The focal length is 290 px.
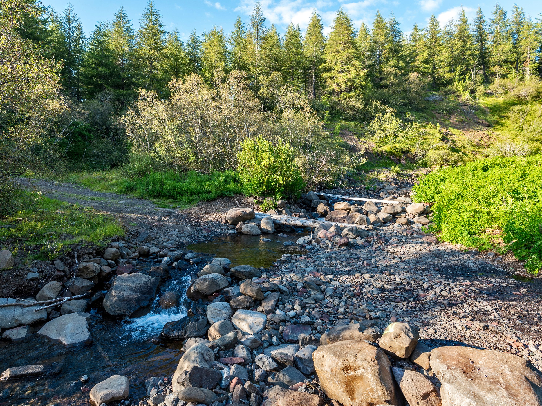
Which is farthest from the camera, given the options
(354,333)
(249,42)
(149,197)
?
(249,42)

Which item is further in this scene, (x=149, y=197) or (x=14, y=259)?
(x=149, y=197)

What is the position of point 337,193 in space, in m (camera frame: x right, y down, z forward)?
(4.41, -0.68, 19.97)

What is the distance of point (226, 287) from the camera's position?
23.4 ft

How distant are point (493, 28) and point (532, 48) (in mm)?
9990

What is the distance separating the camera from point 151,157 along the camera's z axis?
1924 cm

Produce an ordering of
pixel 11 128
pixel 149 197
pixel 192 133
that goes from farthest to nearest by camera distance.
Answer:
pixel 192 133
pixel 149 197
pixel 11 128

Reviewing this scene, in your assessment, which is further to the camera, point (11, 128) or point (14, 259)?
point (11, 128)

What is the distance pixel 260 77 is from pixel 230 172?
18828 millimetres

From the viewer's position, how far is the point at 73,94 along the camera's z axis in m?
28.9

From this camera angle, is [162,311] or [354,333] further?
[162,311]

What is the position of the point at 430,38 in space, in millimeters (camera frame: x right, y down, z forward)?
(31102, -32460, 57581)

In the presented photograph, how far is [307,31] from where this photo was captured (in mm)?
42099

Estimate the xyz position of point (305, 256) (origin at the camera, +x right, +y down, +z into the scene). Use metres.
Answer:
(1.07, 1.72, 9.48)

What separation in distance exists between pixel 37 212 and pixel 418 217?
14832 millimetres

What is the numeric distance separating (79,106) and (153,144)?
10.0 m

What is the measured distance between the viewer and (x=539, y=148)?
30939 millimetres

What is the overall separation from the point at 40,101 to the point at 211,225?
7.88m

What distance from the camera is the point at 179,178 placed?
18508 mm

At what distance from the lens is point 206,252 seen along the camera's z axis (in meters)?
9.75

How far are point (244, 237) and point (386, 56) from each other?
41.3 metres

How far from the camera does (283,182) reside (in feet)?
51.7

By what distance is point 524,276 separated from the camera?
7472mm
